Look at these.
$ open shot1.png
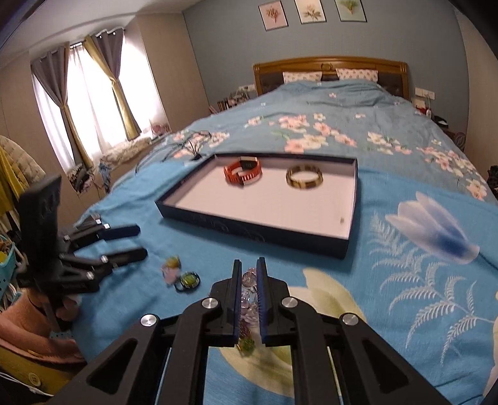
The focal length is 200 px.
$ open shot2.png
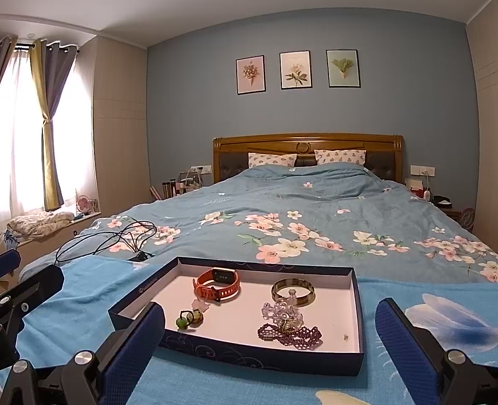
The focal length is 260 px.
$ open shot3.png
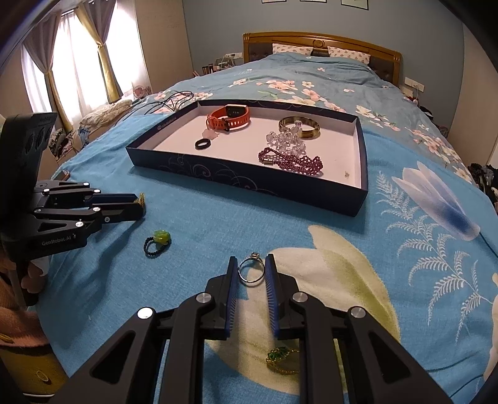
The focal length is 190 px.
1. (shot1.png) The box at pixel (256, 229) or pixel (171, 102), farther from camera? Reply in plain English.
Of the box at pixel (256, 229) and pixel (171, 102), the one farther from the camera is pixel (171, 102).
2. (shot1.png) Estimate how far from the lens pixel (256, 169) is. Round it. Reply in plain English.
The camera sees pixel (256, 169) at a depth of 35 centimetres.
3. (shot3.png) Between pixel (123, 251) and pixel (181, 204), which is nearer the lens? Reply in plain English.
Looking at pixel (181, 204) and pixel (123, 251), what sits nearer the lens is pixel (123, 251).
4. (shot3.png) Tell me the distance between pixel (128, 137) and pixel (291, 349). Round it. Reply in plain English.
The segment joining pixel (128, 137) and pixel (291, 349) has a length of 45 centimetres.
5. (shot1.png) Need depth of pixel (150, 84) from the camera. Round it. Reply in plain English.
Pixel (150, 84) lies at roughly 201 centimetres from the camera.
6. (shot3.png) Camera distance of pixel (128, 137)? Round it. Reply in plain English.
Pixel (128, 137) appears at a camera distance of 33 centimetres.
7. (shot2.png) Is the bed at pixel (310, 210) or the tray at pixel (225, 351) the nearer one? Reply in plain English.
Looking at the bed at pixel (310, 210) and the tray at pixel (225, 351), what sits nearer the lens is the tray.
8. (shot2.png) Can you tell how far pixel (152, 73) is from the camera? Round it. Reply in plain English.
Pixel (152, 73) is at a depth of 277 centimetres.
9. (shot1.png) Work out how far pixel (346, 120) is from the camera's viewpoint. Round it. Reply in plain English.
The scene depth at pixel (346, 120) is 83 centimetres.
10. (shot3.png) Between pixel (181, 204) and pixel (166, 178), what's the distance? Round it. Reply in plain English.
Straight-line distance, pixel (181, 204) to pixel (166, 178): 6 centimetres.
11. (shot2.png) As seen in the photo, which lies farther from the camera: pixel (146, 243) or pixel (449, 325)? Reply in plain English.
Given pixel (146, 243) and pixel (449, 325), the farther one from the lens is pixel (146, 243).
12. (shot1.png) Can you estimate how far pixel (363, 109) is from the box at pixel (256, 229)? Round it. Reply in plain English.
The distance from the box at pixel (256, 229) to pixel (363, 109) is 123 centimetres.
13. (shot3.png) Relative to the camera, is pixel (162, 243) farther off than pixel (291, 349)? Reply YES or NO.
YES
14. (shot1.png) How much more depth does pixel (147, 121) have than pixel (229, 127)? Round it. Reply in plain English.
Seen from the camera, pixel (147, 121) lies further off than pixel (229, 127) by about 132 centimetres.
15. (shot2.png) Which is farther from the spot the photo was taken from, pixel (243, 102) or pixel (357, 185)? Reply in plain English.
Of pixel (243, 102) and pixel (357, 185), the one with the larger depth is pixel (243, 102).
